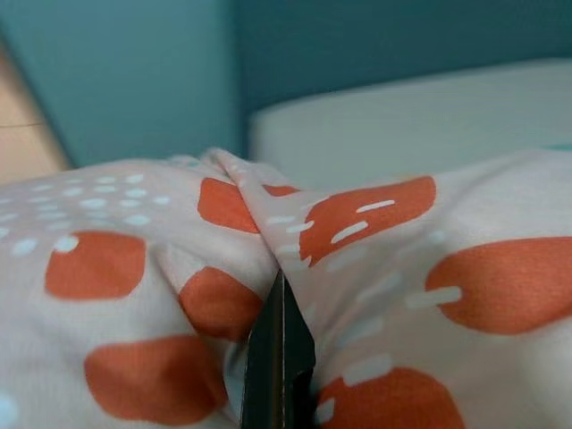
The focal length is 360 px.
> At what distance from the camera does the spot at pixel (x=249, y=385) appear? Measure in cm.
6.8cm
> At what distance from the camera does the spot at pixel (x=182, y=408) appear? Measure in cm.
7.4cm
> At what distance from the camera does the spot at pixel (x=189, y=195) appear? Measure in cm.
13.3cm
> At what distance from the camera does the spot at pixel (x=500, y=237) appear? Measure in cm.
6.7cm
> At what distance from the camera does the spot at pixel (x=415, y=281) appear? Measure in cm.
6.8cm
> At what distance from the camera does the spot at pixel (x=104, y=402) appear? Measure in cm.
7.1cm
